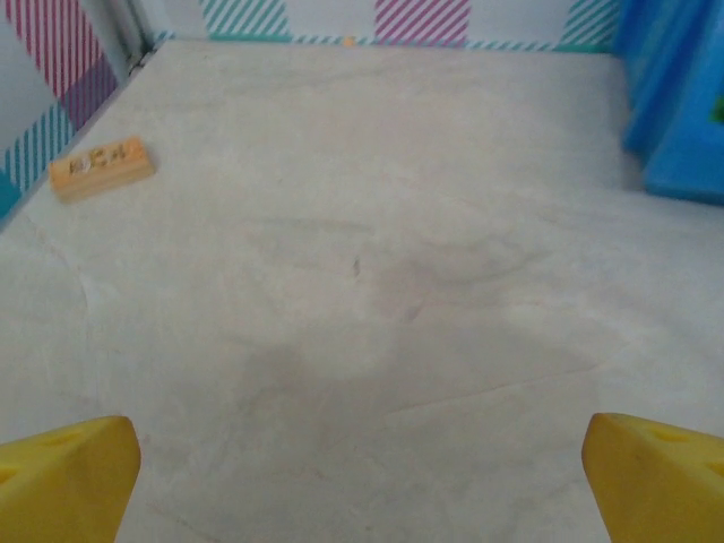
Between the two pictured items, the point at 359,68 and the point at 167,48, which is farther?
the point at 167,48

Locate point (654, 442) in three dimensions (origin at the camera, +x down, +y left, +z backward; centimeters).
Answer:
(2.9, -5.1, -7.5)

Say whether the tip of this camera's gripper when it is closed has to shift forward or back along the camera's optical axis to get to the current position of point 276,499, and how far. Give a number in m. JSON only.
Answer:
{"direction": "forward", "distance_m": 0.082}

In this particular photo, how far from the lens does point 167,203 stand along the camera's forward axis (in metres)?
0.284

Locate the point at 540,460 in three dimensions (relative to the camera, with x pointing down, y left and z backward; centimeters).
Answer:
(7.7, -7.5, -18.0)

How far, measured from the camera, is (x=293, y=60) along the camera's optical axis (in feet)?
1.292

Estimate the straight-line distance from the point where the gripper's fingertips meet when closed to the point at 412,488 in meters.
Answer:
0.099

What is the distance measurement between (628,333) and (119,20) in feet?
1.675

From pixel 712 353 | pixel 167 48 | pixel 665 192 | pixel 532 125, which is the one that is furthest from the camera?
pixel 167 48

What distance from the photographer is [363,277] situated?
0.241 meters

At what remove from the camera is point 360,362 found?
21.0cm

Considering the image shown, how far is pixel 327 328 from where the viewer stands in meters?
0.222

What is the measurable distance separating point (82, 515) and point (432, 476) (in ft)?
0.442

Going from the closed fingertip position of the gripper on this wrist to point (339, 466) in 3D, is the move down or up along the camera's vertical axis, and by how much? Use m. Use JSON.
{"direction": "down", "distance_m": 0.044}

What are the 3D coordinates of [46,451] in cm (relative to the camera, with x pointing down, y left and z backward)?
(3.0, 5.2, -7.4)

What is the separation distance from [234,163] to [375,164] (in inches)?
3.81

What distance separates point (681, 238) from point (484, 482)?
0.185 m

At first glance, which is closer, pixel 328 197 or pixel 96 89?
pixel 328 197

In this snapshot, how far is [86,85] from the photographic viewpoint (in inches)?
16.80

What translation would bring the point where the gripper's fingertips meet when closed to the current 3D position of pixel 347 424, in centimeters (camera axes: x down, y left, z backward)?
(3.1, 0.4, -9.9)

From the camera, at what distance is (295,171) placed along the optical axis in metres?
0.299

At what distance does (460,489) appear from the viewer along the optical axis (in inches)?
6.88

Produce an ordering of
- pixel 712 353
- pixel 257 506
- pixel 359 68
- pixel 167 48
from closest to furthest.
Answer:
1. pixel 257 506
2. pixel 712 353
3. pixel 359 68
4. pixel 167 48

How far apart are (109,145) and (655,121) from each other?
351 millimetres

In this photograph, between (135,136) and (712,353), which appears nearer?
(712,353)

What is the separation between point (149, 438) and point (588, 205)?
0.269 meters

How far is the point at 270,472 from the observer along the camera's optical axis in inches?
7.14
